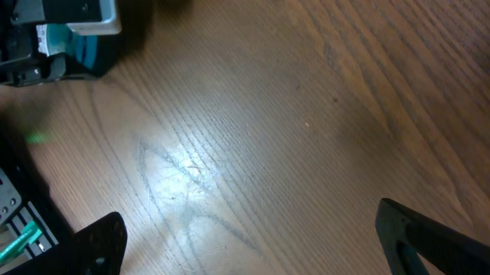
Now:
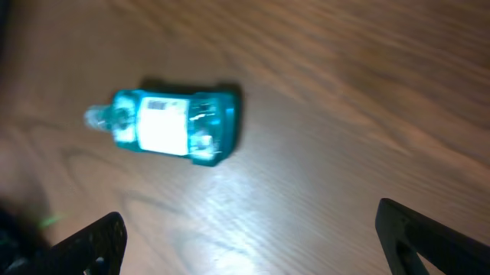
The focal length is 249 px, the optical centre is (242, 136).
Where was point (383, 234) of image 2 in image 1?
on the gripper
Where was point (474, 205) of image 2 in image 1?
out of view
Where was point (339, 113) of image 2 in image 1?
[418, 156]
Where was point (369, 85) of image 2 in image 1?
[461, 141]
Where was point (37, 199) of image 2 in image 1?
[36, 111]
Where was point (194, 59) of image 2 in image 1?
[290, 37]
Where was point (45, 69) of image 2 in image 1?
out of view
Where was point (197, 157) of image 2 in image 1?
moved
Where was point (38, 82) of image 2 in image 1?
out of view
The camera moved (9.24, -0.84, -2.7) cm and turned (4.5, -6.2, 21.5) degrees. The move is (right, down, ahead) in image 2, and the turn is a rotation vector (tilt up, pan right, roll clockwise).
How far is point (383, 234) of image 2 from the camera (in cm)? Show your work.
Match in image 1: it moves with the camera, so can't triangulate
Depth ~ 8.8 cm
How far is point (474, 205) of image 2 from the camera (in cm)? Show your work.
Match in image 1: out of view, so can't triangulate
Depth ~ 20.9 cm
